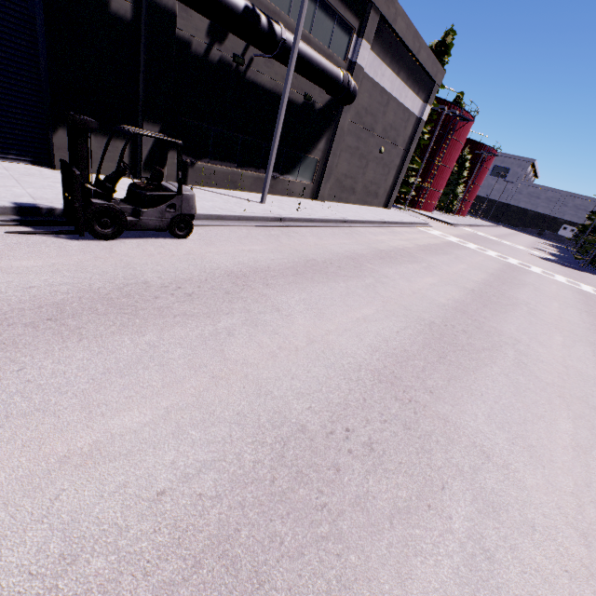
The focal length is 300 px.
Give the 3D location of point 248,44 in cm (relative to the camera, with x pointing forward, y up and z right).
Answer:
(1173, 999, -196)

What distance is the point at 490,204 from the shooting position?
260 ft

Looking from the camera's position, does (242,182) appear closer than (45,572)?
No

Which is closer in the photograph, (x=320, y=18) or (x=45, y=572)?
(x=45, y=572)

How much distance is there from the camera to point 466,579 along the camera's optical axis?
245cm

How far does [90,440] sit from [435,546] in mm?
3175

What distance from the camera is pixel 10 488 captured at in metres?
2.19

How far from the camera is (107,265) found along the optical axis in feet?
17.8

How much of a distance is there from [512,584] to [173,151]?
1383cm

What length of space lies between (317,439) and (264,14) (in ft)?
44.5

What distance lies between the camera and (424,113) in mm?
24219

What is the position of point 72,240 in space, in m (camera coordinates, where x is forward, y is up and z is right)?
(5.92, 1.14, -4.48)

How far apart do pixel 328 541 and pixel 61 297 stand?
4.53m

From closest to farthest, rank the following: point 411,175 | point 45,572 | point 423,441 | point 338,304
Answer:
point 45,572 → point 423,441 → point 338,304 → point 411,175

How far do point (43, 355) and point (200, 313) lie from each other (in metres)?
2.02

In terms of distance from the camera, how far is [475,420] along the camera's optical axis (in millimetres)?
4289

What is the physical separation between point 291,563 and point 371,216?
19.5 m

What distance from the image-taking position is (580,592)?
8.50ft

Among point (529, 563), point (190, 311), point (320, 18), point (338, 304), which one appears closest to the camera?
point (529, 563)

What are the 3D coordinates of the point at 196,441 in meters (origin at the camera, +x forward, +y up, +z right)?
(2.88, -1.39, -0.98)

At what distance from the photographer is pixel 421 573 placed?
240cm

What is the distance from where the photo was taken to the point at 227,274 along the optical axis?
646 centimetres

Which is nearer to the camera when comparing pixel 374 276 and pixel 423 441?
pixel 423 441
